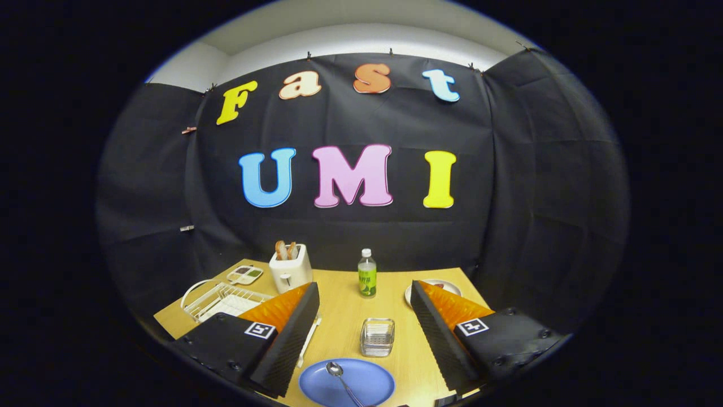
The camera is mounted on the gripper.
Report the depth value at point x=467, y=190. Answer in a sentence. The distance from the camera to point x=467, y=190 is 32.2 inches.
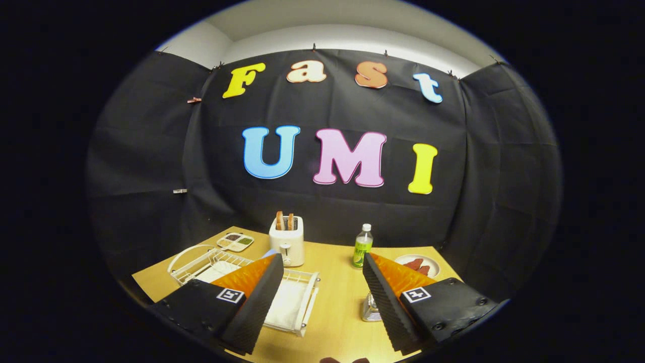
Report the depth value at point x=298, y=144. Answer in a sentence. The distance from the camera to point x=298, y=144 is 30.4 inches.
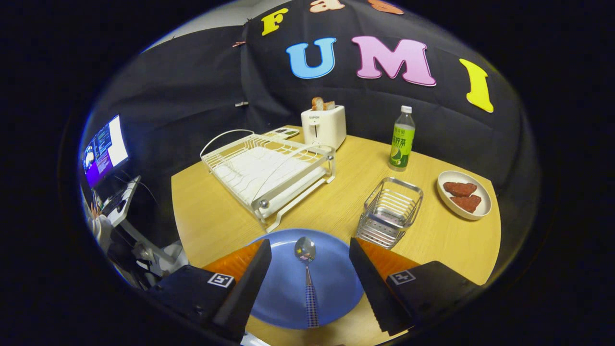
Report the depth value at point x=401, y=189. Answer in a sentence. The distance from the camera to point x=401, y=189 is 14.2 inches.
